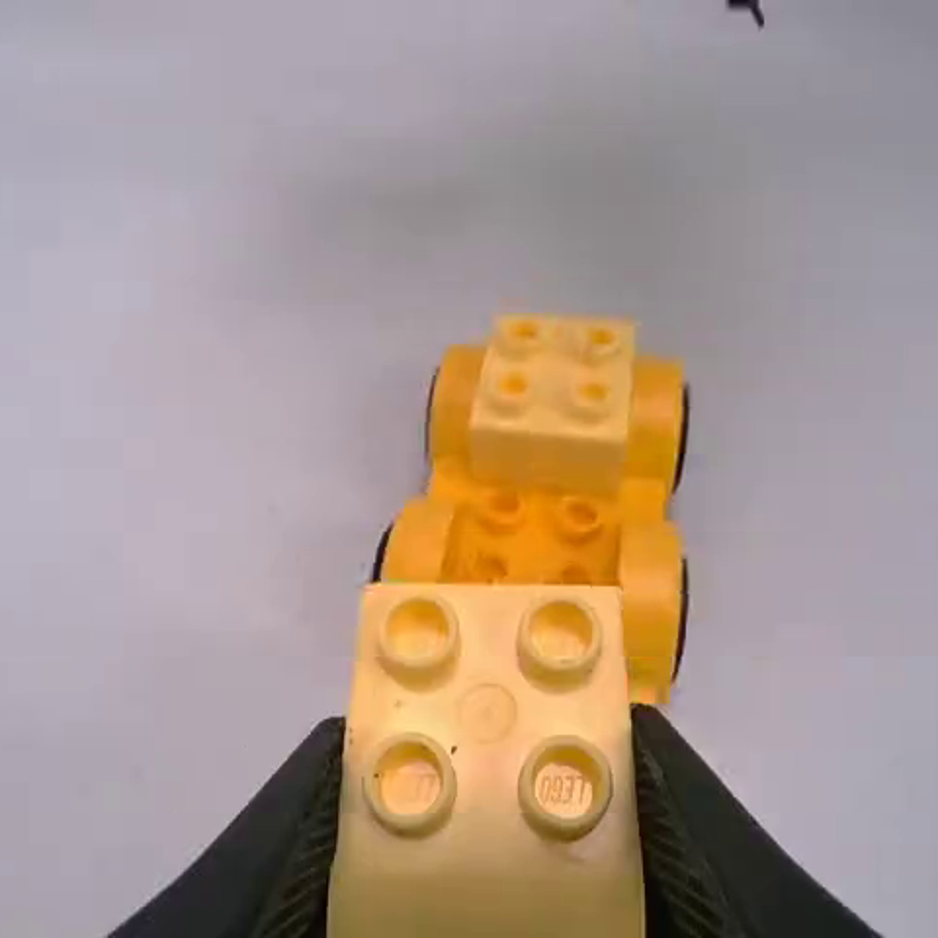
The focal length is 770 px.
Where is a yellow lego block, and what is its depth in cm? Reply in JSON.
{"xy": [487, 821], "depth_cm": 8.0}
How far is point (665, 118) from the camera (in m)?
0.307
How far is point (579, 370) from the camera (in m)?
0.162
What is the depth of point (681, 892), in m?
0.066
